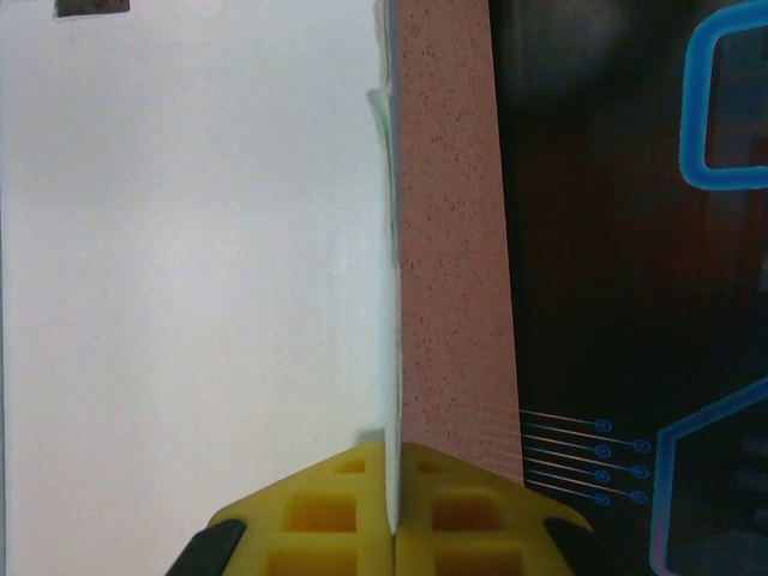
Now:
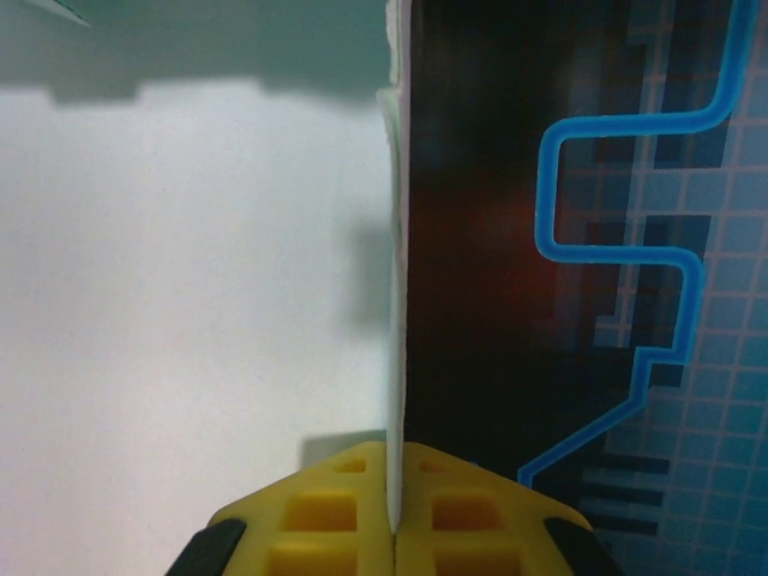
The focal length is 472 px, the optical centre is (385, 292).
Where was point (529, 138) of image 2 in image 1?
[672, 43]
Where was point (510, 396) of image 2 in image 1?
[649, 349]
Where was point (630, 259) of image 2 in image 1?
out of view
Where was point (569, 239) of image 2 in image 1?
[726, 161]
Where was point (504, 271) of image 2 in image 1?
[640, 207]
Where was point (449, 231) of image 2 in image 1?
[573, 164]
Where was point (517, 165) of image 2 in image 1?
[656, 78]
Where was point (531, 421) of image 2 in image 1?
[674, 379]
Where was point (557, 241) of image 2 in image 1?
[709, 166]
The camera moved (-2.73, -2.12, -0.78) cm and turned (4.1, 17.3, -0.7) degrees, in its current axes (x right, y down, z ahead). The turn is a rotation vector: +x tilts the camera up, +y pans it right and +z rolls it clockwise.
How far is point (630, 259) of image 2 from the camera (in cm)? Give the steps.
Match in image 1: out of view, so can't triangulate
Depth by eye ~ 44.4 cm
